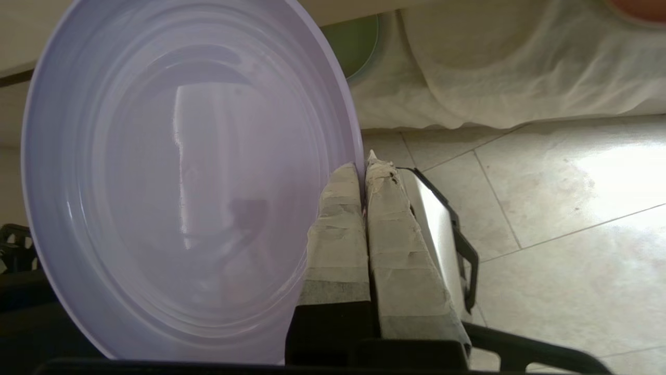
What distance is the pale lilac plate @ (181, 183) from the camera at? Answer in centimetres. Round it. 18
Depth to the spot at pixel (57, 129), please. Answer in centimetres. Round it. 17
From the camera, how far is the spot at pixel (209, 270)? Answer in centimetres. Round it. 18
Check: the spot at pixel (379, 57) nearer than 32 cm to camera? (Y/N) N
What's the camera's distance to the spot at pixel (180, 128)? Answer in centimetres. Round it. 18
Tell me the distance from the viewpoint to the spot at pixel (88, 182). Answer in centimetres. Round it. 19
